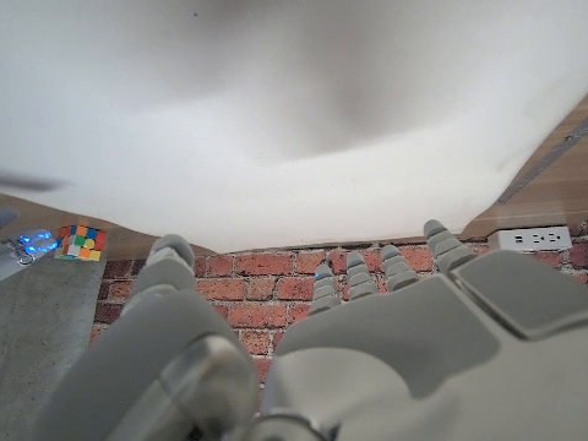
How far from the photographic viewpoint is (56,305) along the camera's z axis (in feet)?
3.188

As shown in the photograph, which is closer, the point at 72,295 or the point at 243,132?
the point at 243,132

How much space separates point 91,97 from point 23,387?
41.97 inches

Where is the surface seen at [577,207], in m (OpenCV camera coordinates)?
(0.507, -0.021, 0.440)

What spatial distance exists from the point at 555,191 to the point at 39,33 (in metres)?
0.575

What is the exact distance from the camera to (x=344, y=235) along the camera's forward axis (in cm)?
60.3

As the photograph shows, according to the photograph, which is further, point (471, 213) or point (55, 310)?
point (55, 310)

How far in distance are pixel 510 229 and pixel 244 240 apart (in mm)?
609

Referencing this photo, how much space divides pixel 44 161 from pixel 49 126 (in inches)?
3.15

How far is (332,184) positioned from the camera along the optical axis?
34.0cm

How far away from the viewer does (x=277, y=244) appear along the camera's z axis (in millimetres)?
701

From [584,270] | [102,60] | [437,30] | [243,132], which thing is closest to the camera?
[437,30]

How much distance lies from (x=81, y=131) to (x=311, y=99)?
0.211 meters

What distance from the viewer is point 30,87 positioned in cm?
21.6

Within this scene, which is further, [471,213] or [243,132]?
[471,213]

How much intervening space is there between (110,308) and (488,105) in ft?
3.728

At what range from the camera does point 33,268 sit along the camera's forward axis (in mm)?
922

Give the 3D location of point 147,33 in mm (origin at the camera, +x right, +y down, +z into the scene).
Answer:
(-82, -98, 167)

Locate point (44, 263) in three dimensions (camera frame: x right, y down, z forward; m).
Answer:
(-0.785, 0.129, 0.948)

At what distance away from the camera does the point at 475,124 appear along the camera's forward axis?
218 millimetres

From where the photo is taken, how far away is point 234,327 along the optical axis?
81.8 cm

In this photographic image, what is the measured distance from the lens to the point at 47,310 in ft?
3.107

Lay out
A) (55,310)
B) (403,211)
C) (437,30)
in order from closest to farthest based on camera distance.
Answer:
1. (437,30)
2. (403,211)
3. (55,310)
